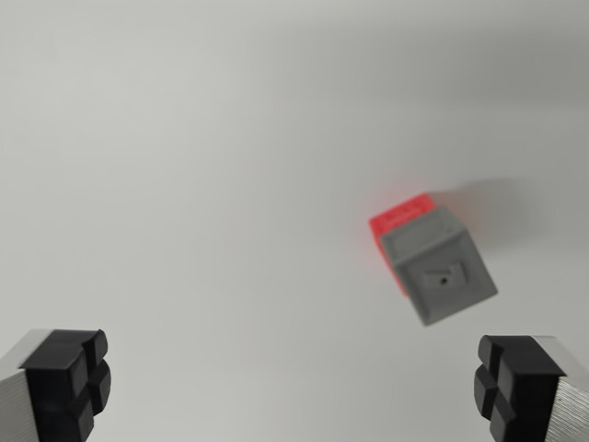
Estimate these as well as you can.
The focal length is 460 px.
distance from camera to the grey cube near (436, 262): 12 in.
the grey cube near (436, 262) breadth: 2 in.
